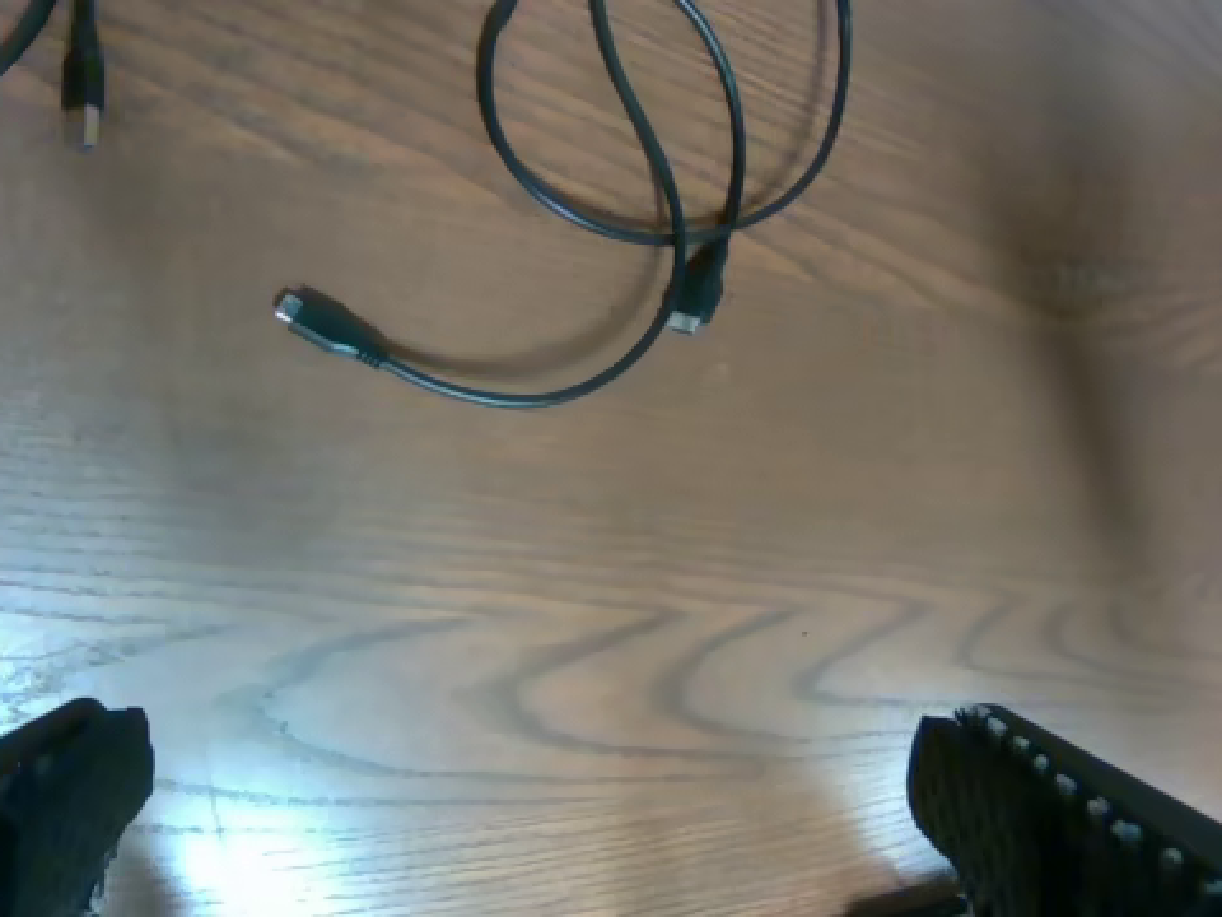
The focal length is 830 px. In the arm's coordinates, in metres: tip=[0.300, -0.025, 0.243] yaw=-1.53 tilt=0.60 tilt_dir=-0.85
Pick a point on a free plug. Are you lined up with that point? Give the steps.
Free plug: pixel (299, 309)
Spot straight below the gripper: (224, 487)
Error right in the image: about 0.029 m
Error up in the image: about 0.069 m
Image right, in the arm's axes = (cos(yaw), sin(yaw)) = (cos(-1.53), sin(-1.53)) = (0.041, -0.999)
Image up, in the arm's axes = (-sin(yaw), cos(yaw)) = (0.999, 0.041)
Move = error right * image right + error up * image up = 0.029 * (0.041, -0.999) + 0.069 * (0.999, 0.041) = (0.070, -0.026) m
Goal = tip + move = (0.300, -0.025) + (0.070, -0.026) = (0.370, -0.051) m
Length of the move = sqrt(0.070^2 + (-0.026)^2) = 0.075 m
Lined up (within 0.02 m)? 0.075 >= 0.02, so no
